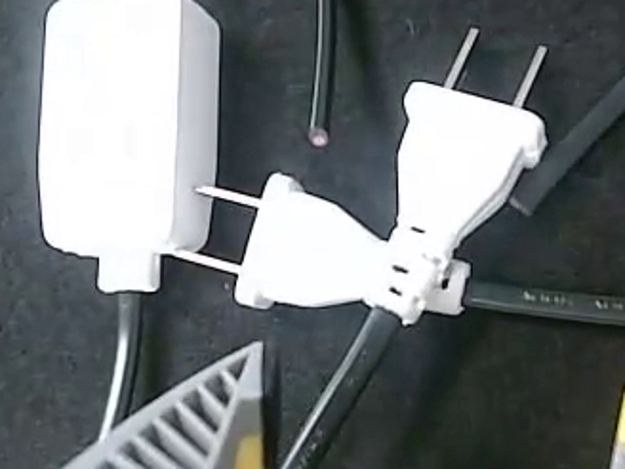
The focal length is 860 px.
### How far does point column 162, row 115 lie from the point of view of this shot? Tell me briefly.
About 15.9 centimeters from the camera.

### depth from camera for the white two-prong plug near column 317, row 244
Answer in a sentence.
The white two-prong plug near column 317, row 244 sits about 14.4 centimeters away.

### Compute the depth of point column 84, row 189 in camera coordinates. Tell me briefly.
Roughly 16.1 centimeters from the viewpoint.

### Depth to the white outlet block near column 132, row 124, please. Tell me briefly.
Around 16.0 centimeters.

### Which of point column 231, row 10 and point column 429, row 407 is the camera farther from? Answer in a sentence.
I think point column 231, row 10.

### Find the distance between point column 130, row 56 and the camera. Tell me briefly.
16.2 centimeters, roughly.

